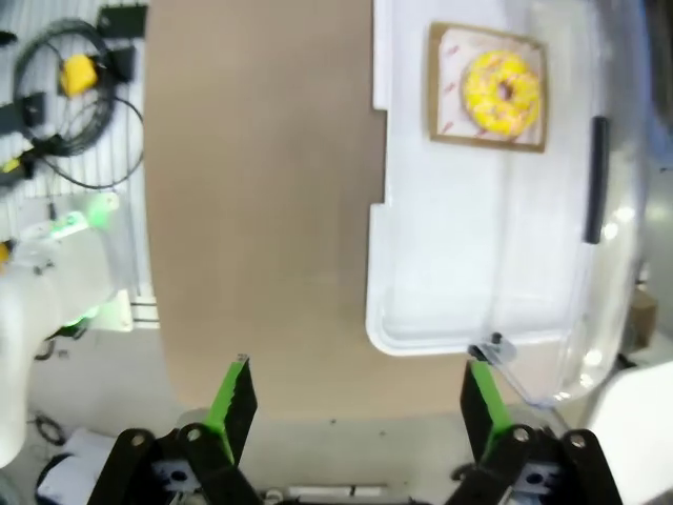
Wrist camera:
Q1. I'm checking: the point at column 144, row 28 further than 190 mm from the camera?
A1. yes

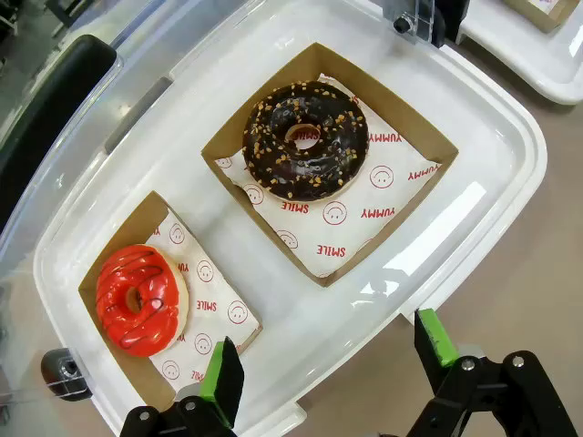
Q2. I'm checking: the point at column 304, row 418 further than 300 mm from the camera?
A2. no

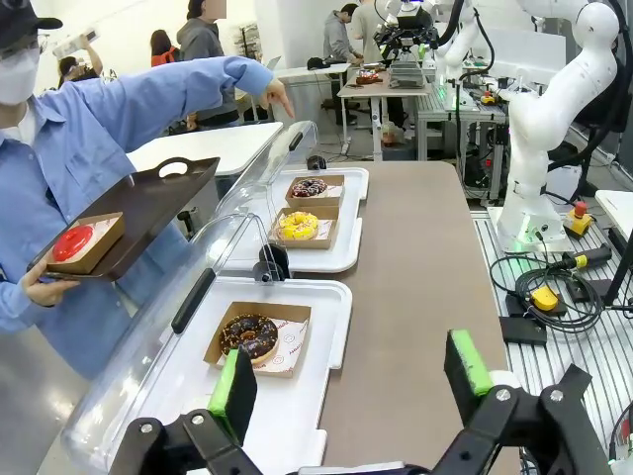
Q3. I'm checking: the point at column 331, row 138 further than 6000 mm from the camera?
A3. no

